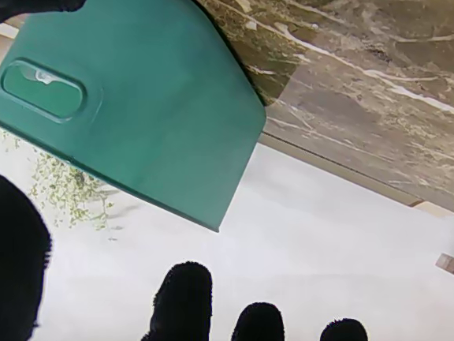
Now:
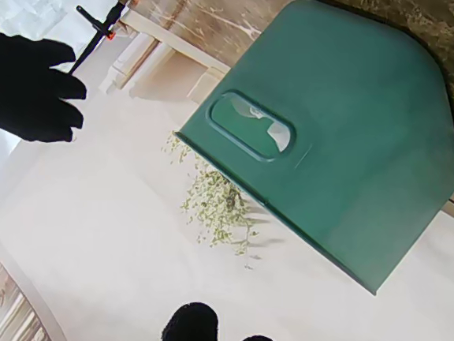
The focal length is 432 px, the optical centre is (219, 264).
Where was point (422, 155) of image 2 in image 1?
[213, 96]
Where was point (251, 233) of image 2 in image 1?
[107, 205]
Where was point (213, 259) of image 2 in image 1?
[76, 239]
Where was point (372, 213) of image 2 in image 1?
[182, 155]
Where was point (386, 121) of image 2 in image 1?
[167, 68]
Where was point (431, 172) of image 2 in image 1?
[230, 110]
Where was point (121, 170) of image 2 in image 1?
out of view
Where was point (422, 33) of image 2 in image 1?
out of view
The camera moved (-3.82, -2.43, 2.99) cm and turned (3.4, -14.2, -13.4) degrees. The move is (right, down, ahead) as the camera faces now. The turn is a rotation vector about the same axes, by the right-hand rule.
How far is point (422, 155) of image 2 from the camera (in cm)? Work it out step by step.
Match in image 1: (213, 96)
Lens distortion: small
Corrected for the turn = (213, 96) rotated by (-3.4, 14.2, 13.4) degrees = (357, 135)
Shift in x = 357 − 422 = -65 px
Pixels from centre = 357 − 219 = 138 px
Depth = (focal length × move right − pixels from centre × move ahead) / shift = (432 × (-3.82) − 138 × 2.99) / (-65) = (-1650.24 − 412.62) / (-65) = -2062.86 / (-65) = 31.7 cm
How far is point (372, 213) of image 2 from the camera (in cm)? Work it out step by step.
Match in image 1: (182, 155)
Lens distortion: small
Corrected for the turn = (182, 155) rotated by (-3.4, 14.2, 13.4) degrees = (312, 187)
Shift in x = 312 − 372 = -60 px
Pixels from centre = 312 − 219 = 93 px
Depth = (focal length × move right − pixels from centre × move ahead) / shift = (432 × (-3.82) − 93 × 2.99) / (-60) = (-1650.24 − 278.07) / (-60) = -1928.31 / (-60) = 32.1 cm
